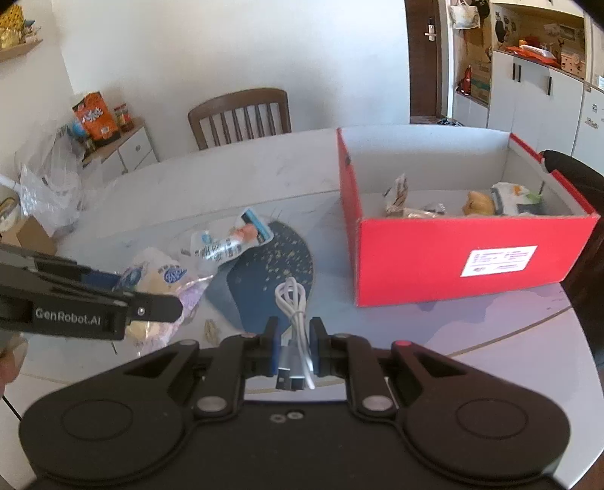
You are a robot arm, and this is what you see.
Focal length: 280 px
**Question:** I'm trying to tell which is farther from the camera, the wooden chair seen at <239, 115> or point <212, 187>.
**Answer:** The wooden chair seen at <239, 115>

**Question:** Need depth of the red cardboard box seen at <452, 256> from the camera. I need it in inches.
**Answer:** 8.4 in

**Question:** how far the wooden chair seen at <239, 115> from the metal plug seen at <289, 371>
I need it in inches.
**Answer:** 51.4 in

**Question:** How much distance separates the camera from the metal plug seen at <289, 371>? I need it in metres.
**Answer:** 0.113 m

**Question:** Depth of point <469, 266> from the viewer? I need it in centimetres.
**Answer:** 22.1 cm

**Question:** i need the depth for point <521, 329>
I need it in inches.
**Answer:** 8.5 in

